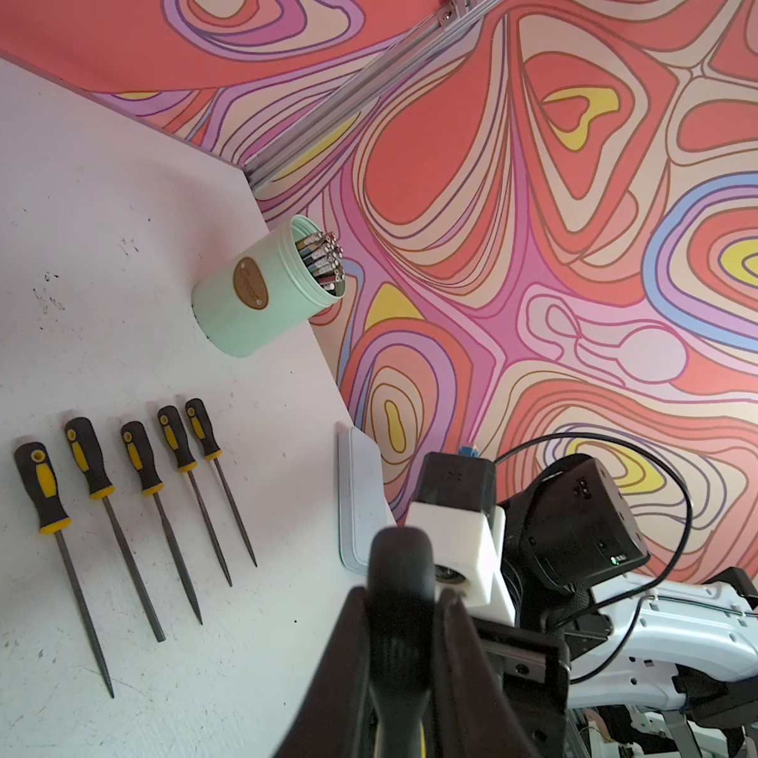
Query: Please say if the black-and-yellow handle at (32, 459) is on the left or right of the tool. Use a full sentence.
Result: The black-and-yellow handle at (32, 459) lies to the gripper's left.
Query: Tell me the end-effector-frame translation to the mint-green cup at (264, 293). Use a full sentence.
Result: The TCP reaches the mint-green cup at (264, 293) after a tool-frame translation of 0.152 m to the left, 0.053 m down and 0.403 m forward.
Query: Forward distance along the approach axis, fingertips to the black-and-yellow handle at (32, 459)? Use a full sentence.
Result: Measured along the approach axis, the fingertips are short of the black-and-yellow handle at (32, 459) by 0.176 m.
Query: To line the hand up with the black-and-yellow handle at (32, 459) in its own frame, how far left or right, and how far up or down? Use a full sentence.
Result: The sideways and vertical offset from the gripper's axis to the black-and-yellow handle at (32, 459) is 0.257 m to the left and 0.096 m down.
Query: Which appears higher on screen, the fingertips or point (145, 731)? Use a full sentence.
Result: In the shot, the fingertips appear higher than point (145, 731).
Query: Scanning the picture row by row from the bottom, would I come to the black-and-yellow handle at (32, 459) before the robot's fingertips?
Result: No.
